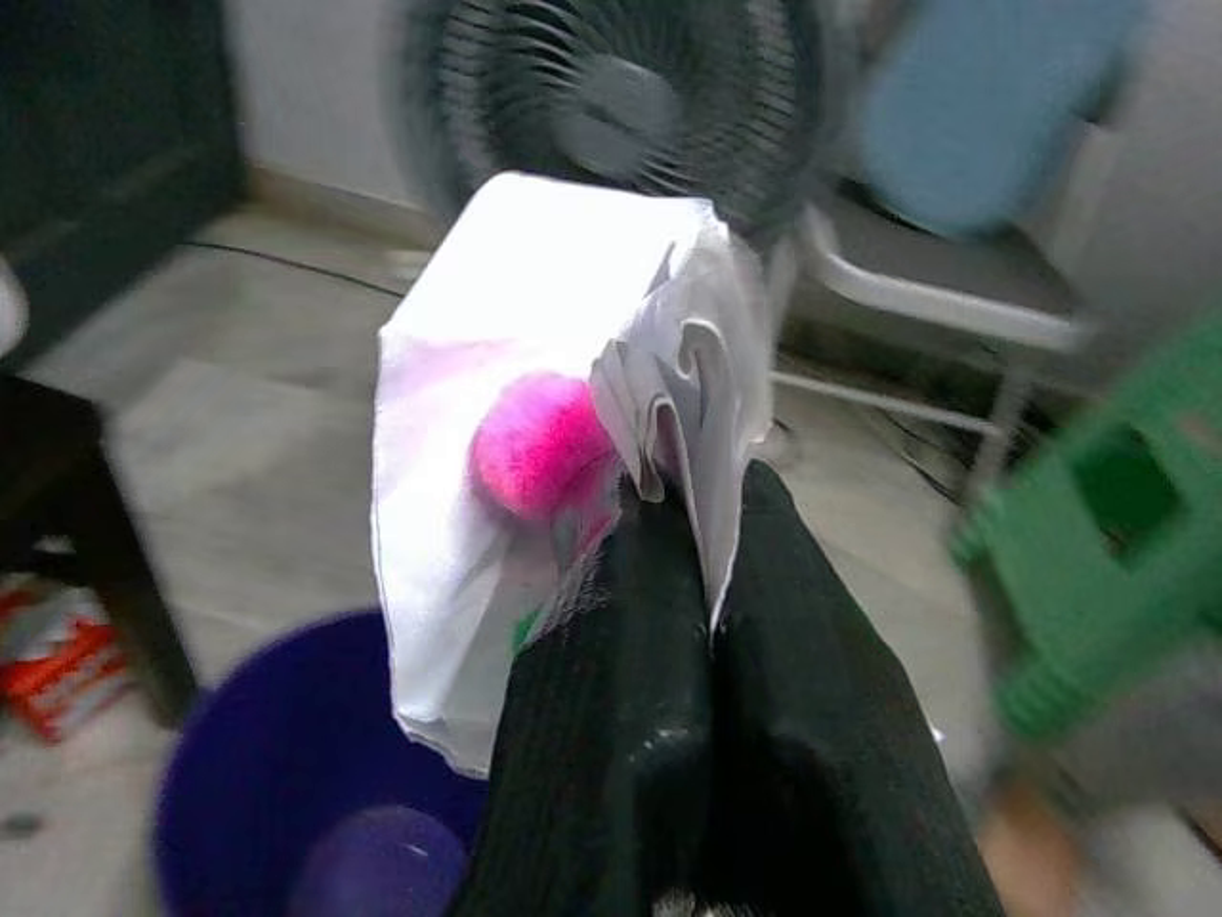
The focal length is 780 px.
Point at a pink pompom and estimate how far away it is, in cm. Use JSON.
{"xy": [541, 434], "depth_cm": 11.2}
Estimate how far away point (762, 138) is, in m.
0.438
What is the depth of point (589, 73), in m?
0.423
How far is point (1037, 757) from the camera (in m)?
0.901
